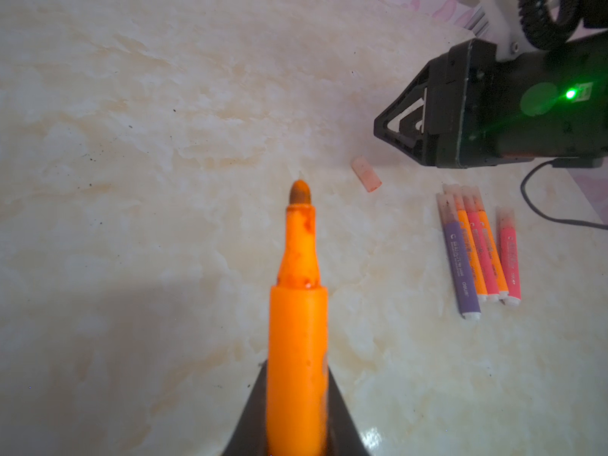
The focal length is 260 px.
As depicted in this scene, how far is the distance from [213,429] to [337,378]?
0.09 m

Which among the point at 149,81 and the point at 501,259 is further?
the point at 501,259

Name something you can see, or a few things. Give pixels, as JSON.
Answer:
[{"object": "slim orange marker pen", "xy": [297, 335]}]

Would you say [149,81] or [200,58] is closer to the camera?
[149,81]

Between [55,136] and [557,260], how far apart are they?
22.78 inches

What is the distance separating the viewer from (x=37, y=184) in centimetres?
15.8

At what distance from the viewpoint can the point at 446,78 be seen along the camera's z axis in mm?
156

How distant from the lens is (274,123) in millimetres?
261

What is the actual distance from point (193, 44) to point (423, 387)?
14.59 inches

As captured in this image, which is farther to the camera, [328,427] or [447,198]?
[447,198]

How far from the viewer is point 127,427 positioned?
133mm

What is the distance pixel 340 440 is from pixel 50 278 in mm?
178

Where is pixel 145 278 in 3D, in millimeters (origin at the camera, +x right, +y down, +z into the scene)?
(-103, 31, 162)

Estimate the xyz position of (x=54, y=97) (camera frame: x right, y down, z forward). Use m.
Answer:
(-0.187, -0.092, 0.183)

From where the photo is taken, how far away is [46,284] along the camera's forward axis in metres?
0.14

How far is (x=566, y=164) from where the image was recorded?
0.15 metres

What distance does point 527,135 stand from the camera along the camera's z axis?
0.15m

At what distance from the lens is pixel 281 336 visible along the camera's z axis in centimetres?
6.4
